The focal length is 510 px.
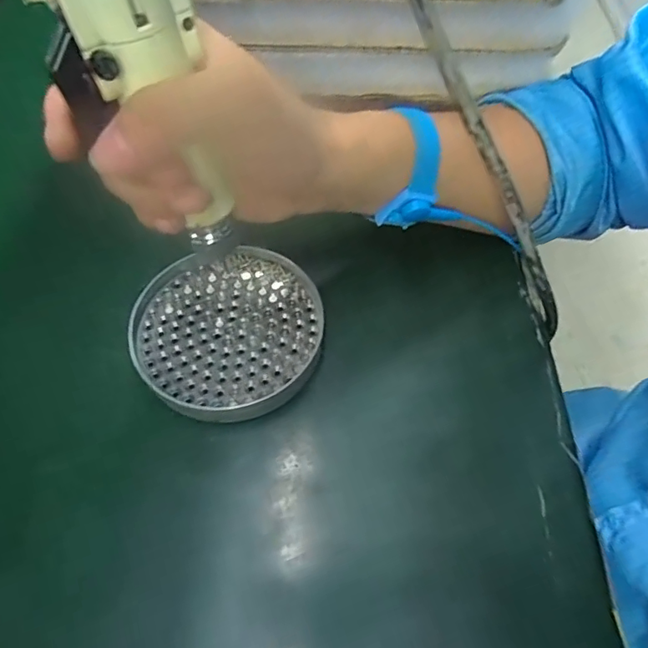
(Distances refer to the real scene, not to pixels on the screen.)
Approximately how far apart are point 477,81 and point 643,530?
1.009ft

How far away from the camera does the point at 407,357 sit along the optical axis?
32.8 centimetres

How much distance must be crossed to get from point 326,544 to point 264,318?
14.0 cm

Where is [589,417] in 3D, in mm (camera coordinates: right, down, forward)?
(227, 81, 433)

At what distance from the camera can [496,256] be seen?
1.173ft

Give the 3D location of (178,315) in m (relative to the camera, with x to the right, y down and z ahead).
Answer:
(-0.092, -0.006, 0.322)

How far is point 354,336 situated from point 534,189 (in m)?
0.15

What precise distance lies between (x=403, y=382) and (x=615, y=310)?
1065 mm

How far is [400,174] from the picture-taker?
10.98 inches

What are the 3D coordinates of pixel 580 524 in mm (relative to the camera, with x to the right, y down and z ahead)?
(134, 105, 264)

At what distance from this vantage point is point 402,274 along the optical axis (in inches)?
13.92

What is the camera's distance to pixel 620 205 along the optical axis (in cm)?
34.7

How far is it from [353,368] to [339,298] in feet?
0.17

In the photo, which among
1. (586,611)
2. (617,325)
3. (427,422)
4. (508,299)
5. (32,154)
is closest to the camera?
(586,611)

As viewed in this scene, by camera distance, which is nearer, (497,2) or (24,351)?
(497,2)

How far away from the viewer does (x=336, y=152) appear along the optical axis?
0.25 metres

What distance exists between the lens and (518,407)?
299 millimetres

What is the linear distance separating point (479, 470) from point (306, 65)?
11.12 inches

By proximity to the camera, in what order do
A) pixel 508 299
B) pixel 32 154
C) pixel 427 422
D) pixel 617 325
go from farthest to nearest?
pixel 617 325 > pixel 32 154 > pixel 508 299 > pixel 427 422

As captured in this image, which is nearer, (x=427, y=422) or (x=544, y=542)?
(x=544, y=542)

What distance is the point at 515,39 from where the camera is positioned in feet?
1.08

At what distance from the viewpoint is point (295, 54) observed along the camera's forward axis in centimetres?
33.6

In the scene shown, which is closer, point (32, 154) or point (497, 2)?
point (497, 2)
